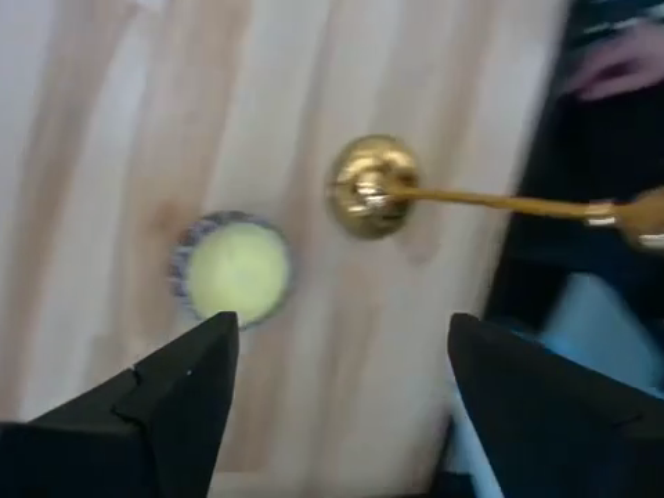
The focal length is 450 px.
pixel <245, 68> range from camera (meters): 0.266
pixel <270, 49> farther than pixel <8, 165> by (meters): 0.057
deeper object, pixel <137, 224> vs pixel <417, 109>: pixel <417, 109>
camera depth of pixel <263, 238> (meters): 0.264
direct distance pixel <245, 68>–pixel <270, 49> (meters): 0.020
